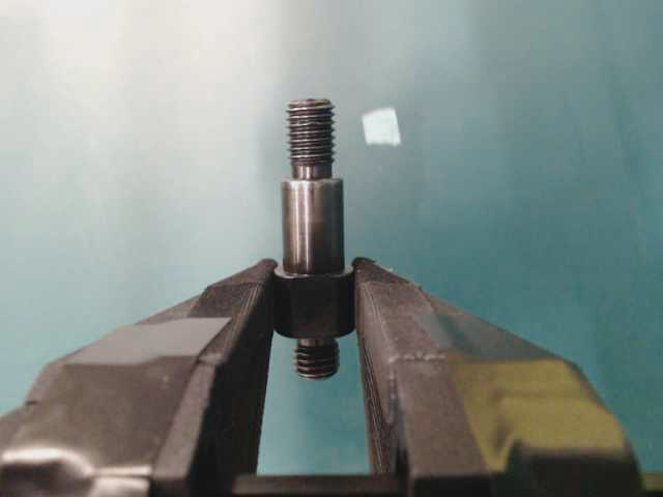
* **distance camera to the point at [605, 256]:** 20.9 cm.
* **distance camera to the point at [85, 67]:** 24.3 cm.
* **distance camera to the point at [346, 434]:** 20.0 cm.
* **distance camera to the point at [119, 59]:** 24.2 cm.
* **distance camera to the point at [348, 164]:** 22.4 cm.
* **distance camera to the point at [547, 75]:** 22.3 cm.
